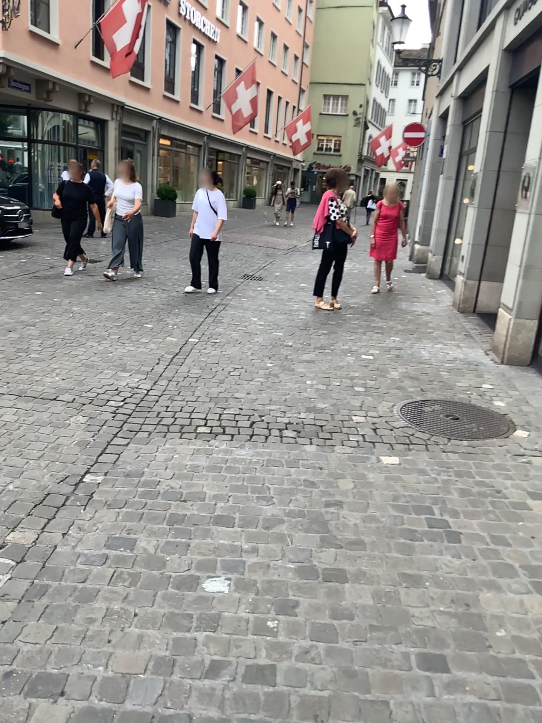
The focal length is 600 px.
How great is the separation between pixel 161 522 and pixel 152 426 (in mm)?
1063

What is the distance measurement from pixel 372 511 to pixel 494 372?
8.92ft

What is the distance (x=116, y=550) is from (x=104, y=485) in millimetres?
538

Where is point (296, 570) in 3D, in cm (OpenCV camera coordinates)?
(10, 82, 226)

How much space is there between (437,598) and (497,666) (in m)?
0.34

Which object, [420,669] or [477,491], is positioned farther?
[477,491]

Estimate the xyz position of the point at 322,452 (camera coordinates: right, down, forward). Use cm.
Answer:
(29, 55, 333)

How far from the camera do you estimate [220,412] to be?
3795mm

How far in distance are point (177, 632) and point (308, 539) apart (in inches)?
28.7

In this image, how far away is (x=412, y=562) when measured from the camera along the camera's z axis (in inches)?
93.0

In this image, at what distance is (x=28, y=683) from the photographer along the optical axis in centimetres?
166

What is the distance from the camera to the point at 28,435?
3.26 meters

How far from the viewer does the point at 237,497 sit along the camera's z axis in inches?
109

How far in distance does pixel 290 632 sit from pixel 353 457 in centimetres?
144

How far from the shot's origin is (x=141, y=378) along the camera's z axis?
171 inches

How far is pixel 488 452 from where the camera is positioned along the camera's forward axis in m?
3.45

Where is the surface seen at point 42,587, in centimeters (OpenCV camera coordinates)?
(-79, 81, 209)

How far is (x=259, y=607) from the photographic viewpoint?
2049mm

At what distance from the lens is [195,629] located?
1.92 m
